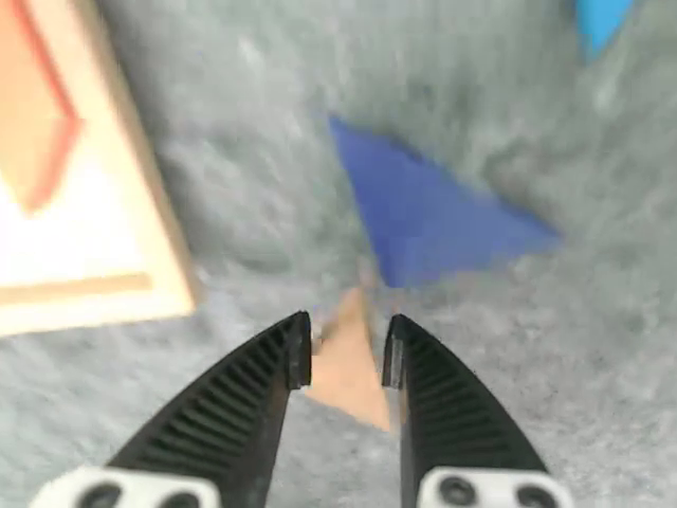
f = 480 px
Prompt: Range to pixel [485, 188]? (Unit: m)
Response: approximately 0.122 meters

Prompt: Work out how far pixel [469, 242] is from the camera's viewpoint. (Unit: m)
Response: approximately 0.130 meters

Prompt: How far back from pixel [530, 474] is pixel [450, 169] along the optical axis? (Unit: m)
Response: approximately 0.043 meters

